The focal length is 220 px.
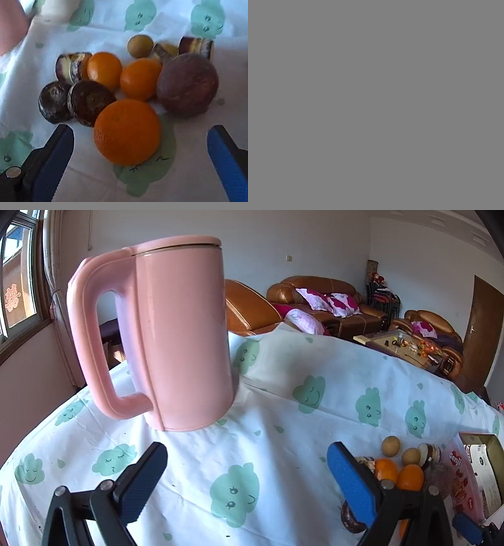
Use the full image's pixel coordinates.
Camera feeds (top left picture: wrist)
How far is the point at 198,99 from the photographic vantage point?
146 mm

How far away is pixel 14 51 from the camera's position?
30.6cm

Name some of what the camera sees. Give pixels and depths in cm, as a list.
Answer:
- purple passion fruit [187,85]: 14.3 cm

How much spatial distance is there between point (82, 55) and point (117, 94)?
0.168 ft

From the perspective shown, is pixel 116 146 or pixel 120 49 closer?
pixel 116 146

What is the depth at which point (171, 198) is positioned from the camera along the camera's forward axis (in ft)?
0.432

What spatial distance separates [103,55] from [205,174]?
5.36 inches

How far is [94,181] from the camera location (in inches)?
5.94

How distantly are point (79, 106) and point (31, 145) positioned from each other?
0.200 ft

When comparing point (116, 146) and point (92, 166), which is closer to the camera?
point (116, 146)

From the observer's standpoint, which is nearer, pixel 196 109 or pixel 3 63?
pixel 196 109

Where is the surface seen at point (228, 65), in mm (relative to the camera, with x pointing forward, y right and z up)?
(200, 104, 34)

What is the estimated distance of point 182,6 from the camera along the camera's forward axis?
25.6 cm

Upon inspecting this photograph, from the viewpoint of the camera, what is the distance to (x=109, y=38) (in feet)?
0.888

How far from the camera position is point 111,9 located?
0.296 metres

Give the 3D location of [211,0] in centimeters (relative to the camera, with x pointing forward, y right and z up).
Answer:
(23.5, 10.9, 12.2)

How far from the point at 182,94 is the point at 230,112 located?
0.172 ft

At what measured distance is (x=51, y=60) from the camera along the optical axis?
0.262m
